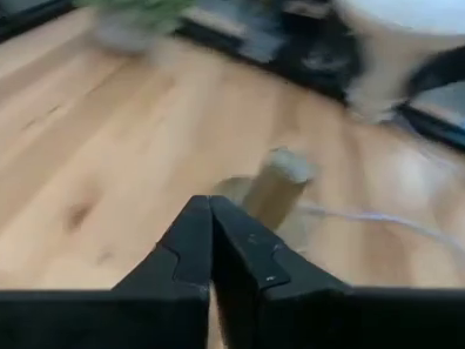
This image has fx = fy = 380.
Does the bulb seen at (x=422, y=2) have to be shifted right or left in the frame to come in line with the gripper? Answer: left
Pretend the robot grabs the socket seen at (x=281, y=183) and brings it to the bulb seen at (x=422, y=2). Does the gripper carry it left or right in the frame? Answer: right
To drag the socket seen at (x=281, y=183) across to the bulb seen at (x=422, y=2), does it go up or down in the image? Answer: up
